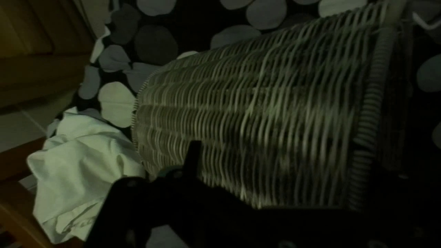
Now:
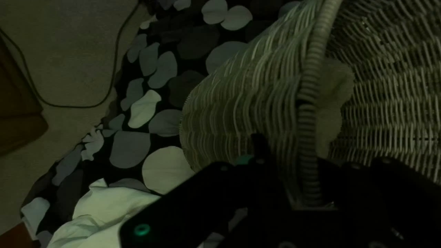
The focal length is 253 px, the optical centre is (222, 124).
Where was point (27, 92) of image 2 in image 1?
[85, 33]
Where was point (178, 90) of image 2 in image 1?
[119, 25]
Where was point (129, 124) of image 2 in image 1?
[90, 59]
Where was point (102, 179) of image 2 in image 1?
[75, 107]
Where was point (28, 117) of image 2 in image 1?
[86, 55]
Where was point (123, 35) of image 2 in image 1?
out of view
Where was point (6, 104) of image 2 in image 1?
[67, 44]
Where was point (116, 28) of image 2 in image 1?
out of view
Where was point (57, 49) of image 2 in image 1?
out of view
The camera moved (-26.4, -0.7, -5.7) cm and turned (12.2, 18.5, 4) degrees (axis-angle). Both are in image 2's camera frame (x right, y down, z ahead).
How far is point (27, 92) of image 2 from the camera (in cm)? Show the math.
In image 1: (85, 33)
Lens distortion: small
Corrected for the turn = (85, 33) rotated by (-12.2, -18.5, -4) degrees = (-41, 89)
Shift in x = -41 - 27 = -68 px
Pixels from centre = -41 - 222 = -263 px
Depth = (focal length * move right - pixels from centre * move ahead) / shift = (253 * (-26.4) - (-263) * (-5.7)) / (-68) = (-6679.2 - 1499.1) / (-68) = -8178.3 / (-68) = 120.3 cm
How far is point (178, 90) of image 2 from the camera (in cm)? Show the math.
In image 1: (119, 25)
Lens distortion: small
Corrected for the turn = (119, 25) rotated by (-12.2, -18.5, -4) degrees = (9, 81)
Shift in x = 9 - 178 = -169 px
Pixels from centre = 9 - 222 = -213 px
Depth = (focal length * move right - pixels from centre * move ahead) / shift = (253 * (-26.4) - (-213) * (-5.7)) / (-169) = (-6679.2 - 1214.1) / (-169) = -7893.3 / (-169) = 46.7 cm
